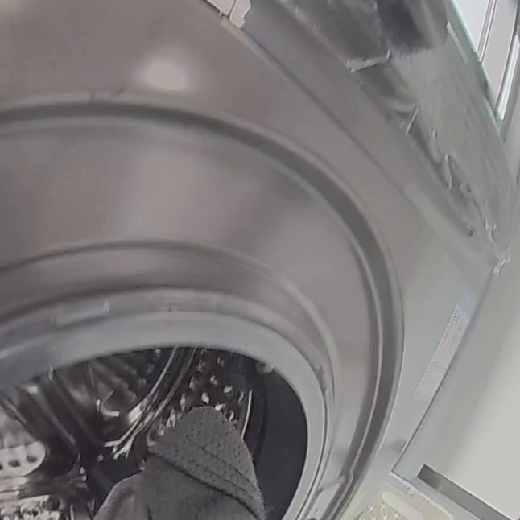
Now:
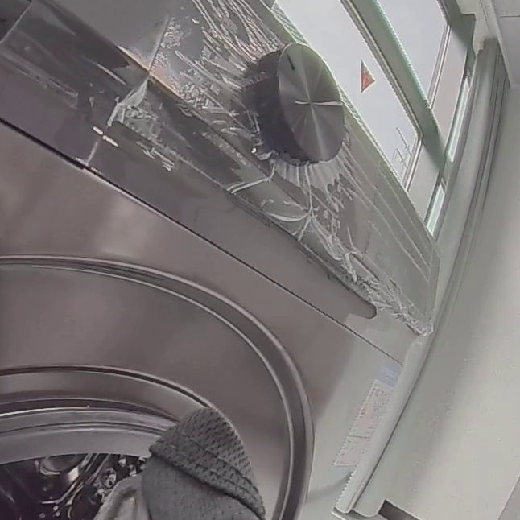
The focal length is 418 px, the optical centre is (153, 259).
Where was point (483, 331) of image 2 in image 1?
out of view
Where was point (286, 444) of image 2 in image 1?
[374, 365]
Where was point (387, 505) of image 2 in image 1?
[426, 470]
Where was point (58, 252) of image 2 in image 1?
[196, 105]
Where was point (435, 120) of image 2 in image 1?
[485, 74]
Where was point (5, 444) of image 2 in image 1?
[124, 326]
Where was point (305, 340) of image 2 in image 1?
[405, 244]
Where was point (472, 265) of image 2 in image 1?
out of view
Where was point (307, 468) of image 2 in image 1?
[393, 391]
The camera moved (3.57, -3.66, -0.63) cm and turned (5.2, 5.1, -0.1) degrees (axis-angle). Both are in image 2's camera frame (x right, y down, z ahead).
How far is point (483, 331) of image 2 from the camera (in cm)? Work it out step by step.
Match in image 1: out of view, so can't triangulate
Depth by eye ≈ 183.8 cm
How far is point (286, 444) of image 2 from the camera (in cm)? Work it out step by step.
Match in image 1: (374, 365)
Lens distortion: too large to triangulate
Depth by eye ≈ 26.8 cm
